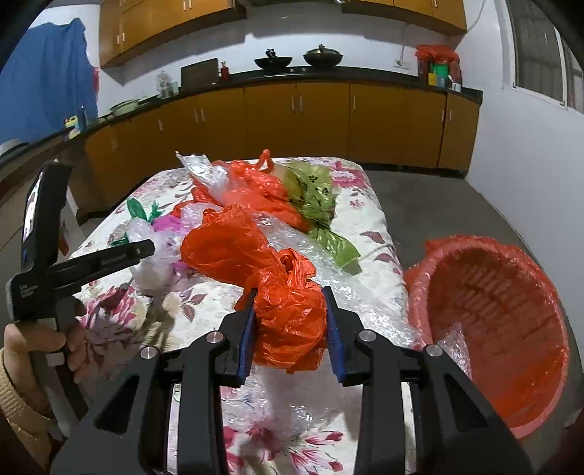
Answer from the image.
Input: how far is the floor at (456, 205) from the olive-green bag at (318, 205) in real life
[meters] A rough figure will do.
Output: approx. 1.48m
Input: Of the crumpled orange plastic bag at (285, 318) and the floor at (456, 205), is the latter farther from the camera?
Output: yes
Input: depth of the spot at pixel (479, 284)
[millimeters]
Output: approx. 262mm
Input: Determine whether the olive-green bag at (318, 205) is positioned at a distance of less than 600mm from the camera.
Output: yes
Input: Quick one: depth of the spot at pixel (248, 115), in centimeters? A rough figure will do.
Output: approx. 145cm
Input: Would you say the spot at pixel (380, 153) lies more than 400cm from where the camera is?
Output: no
